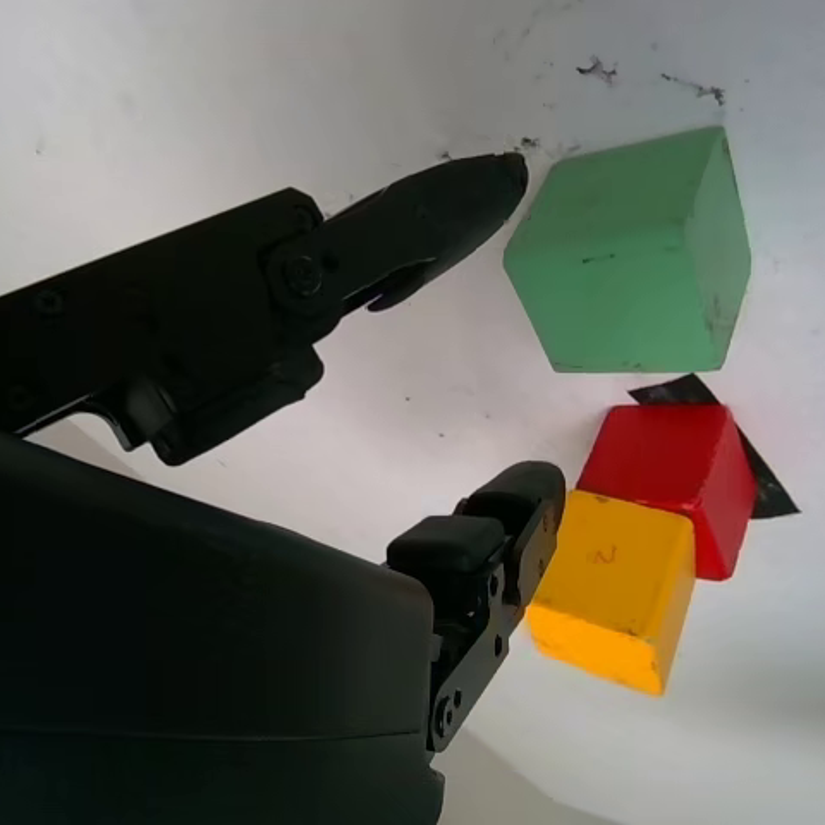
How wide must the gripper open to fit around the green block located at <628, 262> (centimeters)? 7.1 cm.
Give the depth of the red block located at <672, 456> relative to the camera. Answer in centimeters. 25.0 cm.
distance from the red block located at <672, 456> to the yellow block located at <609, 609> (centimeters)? 6.7 cm.
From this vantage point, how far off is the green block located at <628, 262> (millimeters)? 178 mm.
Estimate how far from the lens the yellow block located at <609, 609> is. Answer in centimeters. 21.9 cm.
